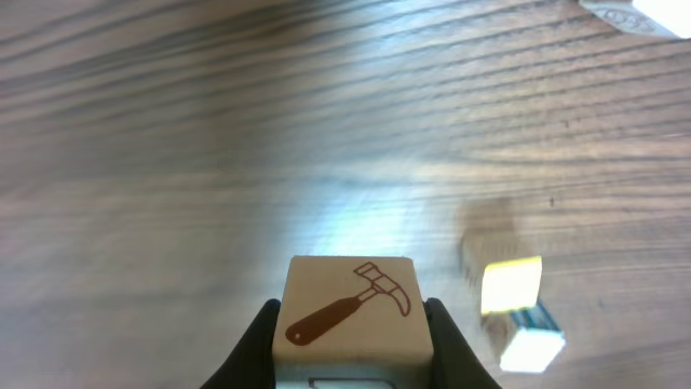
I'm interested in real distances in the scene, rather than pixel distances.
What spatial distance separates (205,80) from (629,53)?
19.0 centimetres

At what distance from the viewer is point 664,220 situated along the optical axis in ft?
0.687

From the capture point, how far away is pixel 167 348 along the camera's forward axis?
23.4 cm

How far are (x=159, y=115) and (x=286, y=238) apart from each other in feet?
0.287

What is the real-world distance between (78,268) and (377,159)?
178mm

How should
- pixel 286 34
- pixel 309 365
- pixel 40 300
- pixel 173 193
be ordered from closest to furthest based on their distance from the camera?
pixel 309 365 → pixel 286 34 → pixel 173 193 → pixel 40 300

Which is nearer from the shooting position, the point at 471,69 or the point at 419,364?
the point at 419,364

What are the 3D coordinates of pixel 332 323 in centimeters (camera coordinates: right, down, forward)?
(-0.3, 2.6, 7.1)

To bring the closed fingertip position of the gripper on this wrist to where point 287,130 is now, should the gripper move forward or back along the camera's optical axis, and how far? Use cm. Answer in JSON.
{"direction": "forward", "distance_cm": 6.9}

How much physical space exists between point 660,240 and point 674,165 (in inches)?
2.15

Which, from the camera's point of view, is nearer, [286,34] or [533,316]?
[286,34]

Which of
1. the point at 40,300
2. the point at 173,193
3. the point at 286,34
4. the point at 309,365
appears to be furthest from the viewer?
the point at 40,300

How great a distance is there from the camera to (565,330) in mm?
255

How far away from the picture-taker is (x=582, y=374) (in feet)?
0.937

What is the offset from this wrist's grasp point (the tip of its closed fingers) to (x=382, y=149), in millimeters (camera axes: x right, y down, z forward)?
(19, -56, 78)

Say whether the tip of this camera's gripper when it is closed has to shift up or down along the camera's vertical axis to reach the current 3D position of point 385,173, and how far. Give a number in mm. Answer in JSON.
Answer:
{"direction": "up", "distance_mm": 45}

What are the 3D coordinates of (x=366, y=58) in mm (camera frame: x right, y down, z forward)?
(8, -59, 151)

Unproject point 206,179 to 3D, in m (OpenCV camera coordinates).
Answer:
(-0.070, -0.008, 0.174)

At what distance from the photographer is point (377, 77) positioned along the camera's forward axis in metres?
0.155

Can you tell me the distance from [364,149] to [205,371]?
199mm

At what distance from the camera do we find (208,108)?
0.157 meters

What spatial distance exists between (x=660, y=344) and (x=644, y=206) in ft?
0.483

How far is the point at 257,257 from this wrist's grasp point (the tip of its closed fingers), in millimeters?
117

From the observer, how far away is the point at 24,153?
161 millimetres

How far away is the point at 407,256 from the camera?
208 mm

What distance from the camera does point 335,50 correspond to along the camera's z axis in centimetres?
14.8

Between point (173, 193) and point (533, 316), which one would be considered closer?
point (173, 193)
